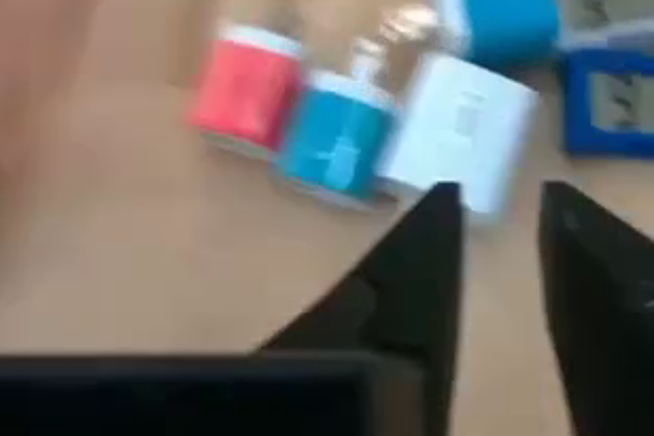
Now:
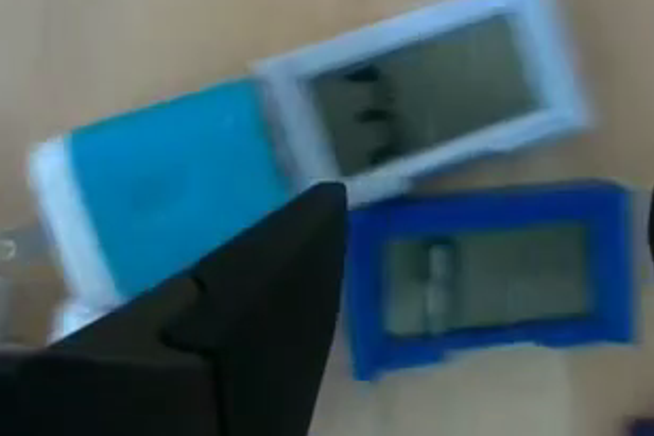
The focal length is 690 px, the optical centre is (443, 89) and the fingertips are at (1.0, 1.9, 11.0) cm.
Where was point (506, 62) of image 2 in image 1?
out of view
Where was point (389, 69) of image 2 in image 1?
out of view
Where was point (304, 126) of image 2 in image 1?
[559, 0]
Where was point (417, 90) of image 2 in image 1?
out of view
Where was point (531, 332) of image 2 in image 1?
out of view
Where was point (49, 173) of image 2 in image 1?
out of view
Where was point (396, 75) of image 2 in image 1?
out of view
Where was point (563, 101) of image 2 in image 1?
out of view
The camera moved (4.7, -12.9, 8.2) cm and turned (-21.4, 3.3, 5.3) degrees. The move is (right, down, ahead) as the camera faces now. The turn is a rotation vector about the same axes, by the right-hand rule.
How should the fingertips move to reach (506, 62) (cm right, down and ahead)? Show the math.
Same point in image 1: out of view, so can't triangulate
Depth ≈ 14.6 cm
Right of the camera = (x - centre x) × depth / focal length = (506 - 443) × 14.6 / 690 = 1.3 cm
Down from the camera = (y - centre y) × depth / focal length = (62 - 89) × 14.6 / 690 = -0.6 cm
Offset = (right, down, depth) - fingertips = (1.3, -0.6, 14.6) - (1.0, 1.9, 11.0) = (0.3, -2.5, 3.6) cm
Between the fingers? no
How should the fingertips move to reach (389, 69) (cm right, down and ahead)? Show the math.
Same point in image 1: out of view, so can't triangulate
Depth ≈ 14.2 cm
Right of the camera = (x - centre x) × depth / focal length = (389 - 443) × 14.2 / 690 = -1.1 cm
Down from the camera = (y - centre y) × depth / focal length = (69 - 89) × 14.2 / 690 = -0.4 cm
Offset = (right, down, depth) - fingertips = (-1.1, -0.4, 14.2) - (1.0, 1.9, 11.0) = (-2.1, -2.3, 3.2) cm
Between the fingers? no
